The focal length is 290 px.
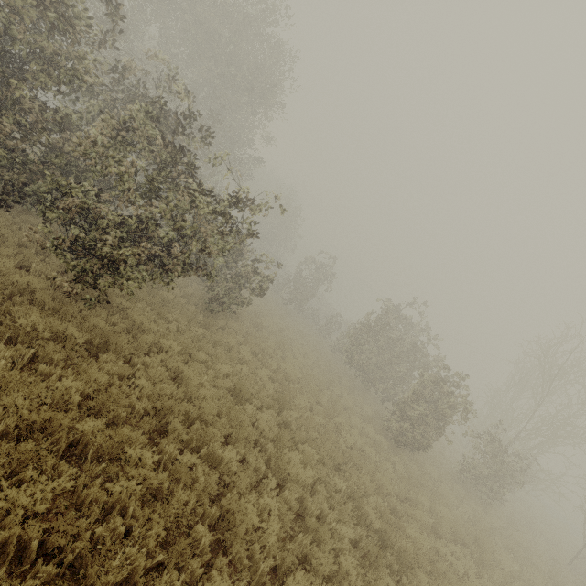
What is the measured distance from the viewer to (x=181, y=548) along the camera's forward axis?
4.04 m

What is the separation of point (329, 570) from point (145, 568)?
330 cm

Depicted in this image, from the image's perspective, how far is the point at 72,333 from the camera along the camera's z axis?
659 centimetres

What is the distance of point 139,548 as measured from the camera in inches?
155

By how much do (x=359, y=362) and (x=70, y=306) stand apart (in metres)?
16.1

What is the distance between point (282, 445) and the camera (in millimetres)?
7805

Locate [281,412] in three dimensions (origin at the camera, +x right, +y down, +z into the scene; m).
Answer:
(-0.39, 4.03, 9.89)

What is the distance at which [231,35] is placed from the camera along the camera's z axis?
18.1 meters

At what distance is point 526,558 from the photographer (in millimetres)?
11820

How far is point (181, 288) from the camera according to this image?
14.4m

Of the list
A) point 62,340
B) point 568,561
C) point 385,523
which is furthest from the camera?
point 568,561

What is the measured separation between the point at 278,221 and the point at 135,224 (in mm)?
32175

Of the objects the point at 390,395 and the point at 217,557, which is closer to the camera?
the point at 217,557

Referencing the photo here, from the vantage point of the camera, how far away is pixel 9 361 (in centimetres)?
509

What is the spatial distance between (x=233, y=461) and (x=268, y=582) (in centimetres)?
206

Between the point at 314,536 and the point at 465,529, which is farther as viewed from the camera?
the point at 465,529

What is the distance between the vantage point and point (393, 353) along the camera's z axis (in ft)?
63.9

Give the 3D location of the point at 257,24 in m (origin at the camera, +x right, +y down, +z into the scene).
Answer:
(-2.04, -15.56, 16.97)

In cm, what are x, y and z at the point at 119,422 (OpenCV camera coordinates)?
(-335, 250, 566)

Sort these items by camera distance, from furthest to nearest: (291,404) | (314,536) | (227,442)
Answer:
(291,404) > (227,442) > (314,536)

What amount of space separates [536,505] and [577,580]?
12271 millimetres

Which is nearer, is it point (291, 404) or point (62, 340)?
point (62, 340)
